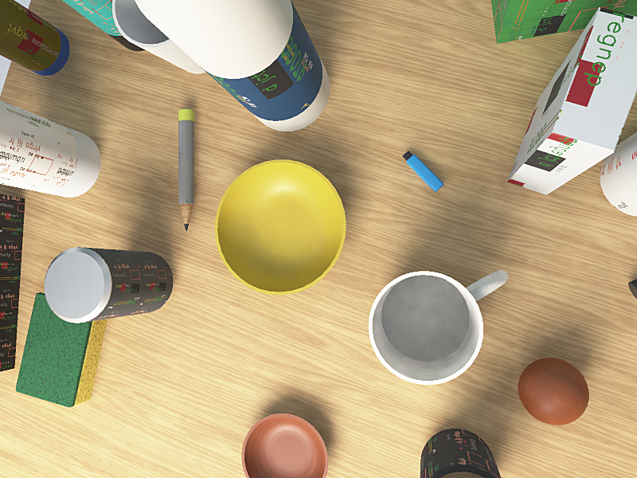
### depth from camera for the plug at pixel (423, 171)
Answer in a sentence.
The photo places the plug at pixel (423, 171) at a depth of 51.4 cm.

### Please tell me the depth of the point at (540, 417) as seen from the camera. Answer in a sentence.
The point at (540, 417) lies at roughly 44.5 cm from the camera.

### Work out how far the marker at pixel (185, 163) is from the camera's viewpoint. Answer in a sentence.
Seen from the camera, the marker at pixel (185, 163) lies at a depth of 55.5 cm.

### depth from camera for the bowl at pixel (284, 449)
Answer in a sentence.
The z-distance from the camera to the bowl at pixel (284, 449) is 52.8 cm.

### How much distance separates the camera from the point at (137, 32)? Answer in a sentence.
Relative to the camera, the point at (137, 32) sits at a depth of 51.4 cm.

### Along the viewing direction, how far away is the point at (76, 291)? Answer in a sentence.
Along the camera's viewing axis, the point at (76, 291) is 45.3 cm out.

